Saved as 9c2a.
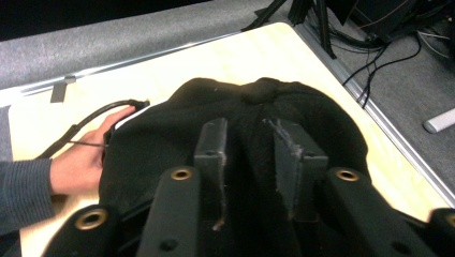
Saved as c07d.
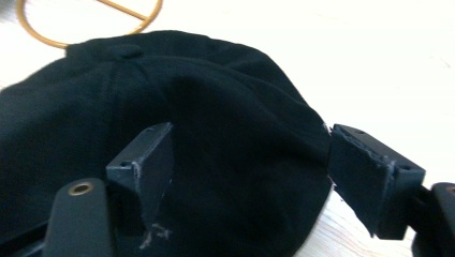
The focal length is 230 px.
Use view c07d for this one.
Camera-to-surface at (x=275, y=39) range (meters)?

about 0.272 m

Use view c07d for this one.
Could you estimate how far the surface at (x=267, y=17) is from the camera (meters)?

about 0.286 m

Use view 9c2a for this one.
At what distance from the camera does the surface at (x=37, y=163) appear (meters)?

about 0.315 m

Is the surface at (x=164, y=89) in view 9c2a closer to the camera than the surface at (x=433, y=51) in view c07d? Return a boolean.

false

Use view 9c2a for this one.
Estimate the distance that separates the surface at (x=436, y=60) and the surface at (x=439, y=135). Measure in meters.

about 0.563 m

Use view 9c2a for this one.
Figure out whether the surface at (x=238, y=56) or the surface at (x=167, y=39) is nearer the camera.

the surface at (x=238, y=56)

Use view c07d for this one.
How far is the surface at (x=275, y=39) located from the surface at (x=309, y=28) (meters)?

about 0.049 m

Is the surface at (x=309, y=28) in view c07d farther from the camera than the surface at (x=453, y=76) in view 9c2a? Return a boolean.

false

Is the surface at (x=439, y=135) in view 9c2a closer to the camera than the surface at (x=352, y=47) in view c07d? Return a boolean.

false

